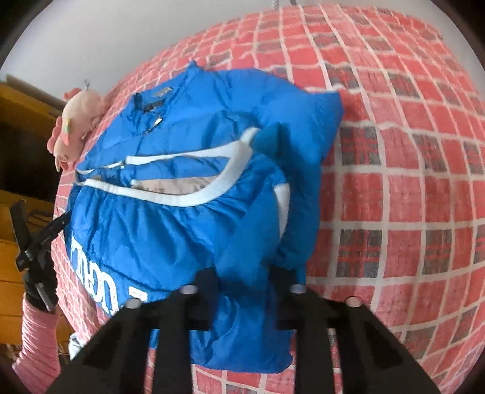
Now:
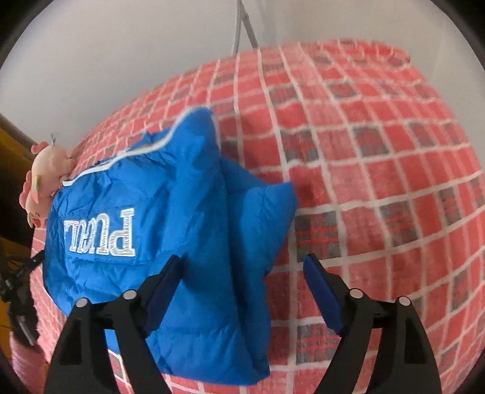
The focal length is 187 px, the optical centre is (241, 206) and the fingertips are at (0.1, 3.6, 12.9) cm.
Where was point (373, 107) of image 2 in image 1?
[406, 63]
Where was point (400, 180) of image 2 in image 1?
[429, 120]
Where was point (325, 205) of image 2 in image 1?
[365, 120]
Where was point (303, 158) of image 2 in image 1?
[346, 86]
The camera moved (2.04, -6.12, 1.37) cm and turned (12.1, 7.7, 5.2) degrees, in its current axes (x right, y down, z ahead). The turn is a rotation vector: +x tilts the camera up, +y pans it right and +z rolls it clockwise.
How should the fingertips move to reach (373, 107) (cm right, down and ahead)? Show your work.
In image 1: (406, 63)
Lens distortion: too large to triangulate
Depth ~ 17.9 cm
Right of the camera ~ 17.9 cm
Down from the camera ~ -13.5 cm
Offset = (right, down, depth) - fingertips = (17.9, -13.5, 17.9) - (0.1, 3.6, 12.9) = (17.8, -17.1, 5.0) cm
Would the fingertips close on that exact spot? no
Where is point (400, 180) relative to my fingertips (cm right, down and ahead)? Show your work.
In image 1: (429, 120)
Lens distortion: too large to triangulate
Depth ~ 14.2 cm
Right of the camera ~ 16.8 cm
Down from the camera ~ -2.8 cm
Offset = (right, down, depth) - fingertips = (16.8, -2.8, 14.2) - (0.1, 3.6, 12.9) = (16.7, -6.4, 1.3) cm
Would the fingertips close on that exact spot? no
